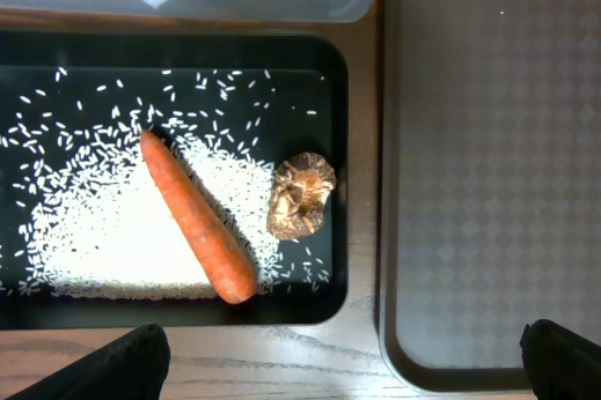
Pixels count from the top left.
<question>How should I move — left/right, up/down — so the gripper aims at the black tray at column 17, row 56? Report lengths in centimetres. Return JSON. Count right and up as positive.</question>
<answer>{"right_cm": -22.5, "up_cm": 5.4}</answer>
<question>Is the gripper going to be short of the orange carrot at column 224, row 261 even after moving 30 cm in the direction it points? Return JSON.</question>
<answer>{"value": false}</answer>
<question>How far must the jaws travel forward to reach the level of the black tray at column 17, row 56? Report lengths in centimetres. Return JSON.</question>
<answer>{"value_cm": 20.3}</answer>
